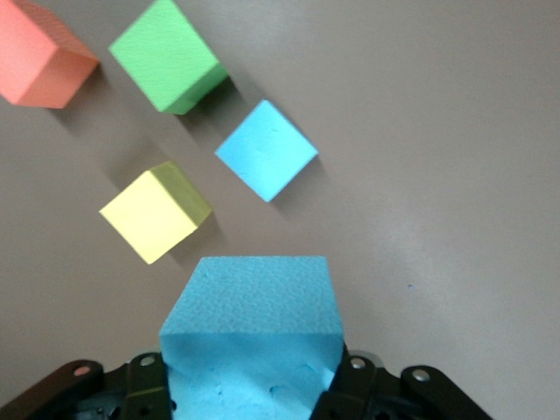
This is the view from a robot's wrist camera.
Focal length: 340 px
<question>If the image is rotated 180 degrees, which side of the yellow block located at column 160, row 209 does the light blue block located at column 267, row 152 end up on: right or left?
Options: left | right</question>
<answer>left</answer>
<question>A bar sliding in from the left side of the image would reach which one last, the light blue block located at column 267, row 152 or the yellow block located at column 160, row 209?
Options: the yellow block | the light blue block</question>
<answer>the light blue block</answer>
<question>Sweeping a ruler's edge bottom-to-top across the picture, which object does it meet first, the pink block located at column 45, row 63 or the light blue block located at column 267, row 152?
Options: the pink block | the light blue block</question>
<answer>the light blue block</answer>
